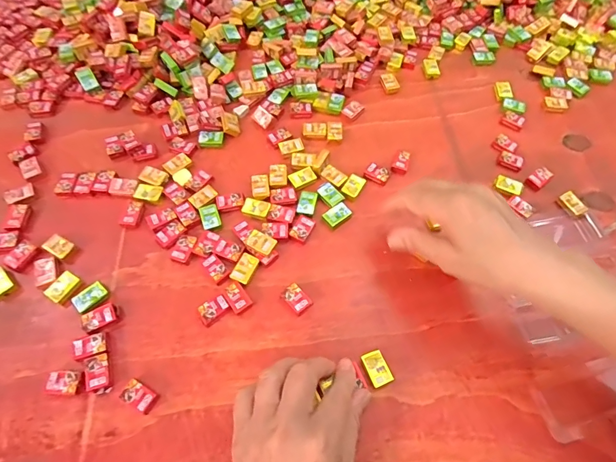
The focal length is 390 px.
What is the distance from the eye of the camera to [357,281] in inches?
13.67

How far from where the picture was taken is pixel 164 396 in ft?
0.99

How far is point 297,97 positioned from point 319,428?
0.34 m

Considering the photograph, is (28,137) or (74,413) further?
(28,137)

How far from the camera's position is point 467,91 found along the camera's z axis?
0.46m

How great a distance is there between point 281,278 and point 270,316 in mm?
36

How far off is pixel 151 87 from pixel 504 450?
1.577 ft

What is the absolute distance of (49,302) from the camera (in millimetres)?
340

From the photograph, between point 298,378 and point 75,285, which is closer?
point 298,378

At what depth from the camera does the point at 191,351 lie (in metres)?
0.32

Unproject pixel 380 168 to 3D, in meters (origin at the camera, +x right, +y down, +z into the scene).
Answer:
(0.076, -0.064, 0.398)

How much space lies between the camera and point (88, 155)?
16.30 inches

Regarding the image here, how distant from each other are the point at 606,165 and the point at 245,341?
0.41 meters

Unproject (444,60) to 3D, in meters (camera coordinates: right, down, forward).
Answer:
(0.173, -0.215, 0.482)

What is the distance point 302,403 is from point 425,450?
0.11m

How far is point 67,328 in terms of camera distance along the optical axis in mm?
329

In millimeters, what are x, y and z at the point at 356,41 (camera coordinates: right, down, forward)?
(60, -232, 472)

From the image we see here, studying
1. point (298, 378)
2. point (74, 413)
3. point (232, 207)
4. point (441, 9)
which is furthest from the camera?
point (441, 9)

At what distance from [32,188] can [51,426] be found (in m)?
0.22

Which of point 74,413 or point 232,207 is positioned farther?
point 232,207

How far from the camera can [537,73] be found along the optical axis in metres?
0.47

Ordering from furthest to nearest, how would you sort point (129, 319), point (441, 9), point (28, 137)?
point (441, 9) → point (28, 137) → point (129, 319)

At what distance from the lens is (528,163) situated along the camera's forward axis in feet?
1.34
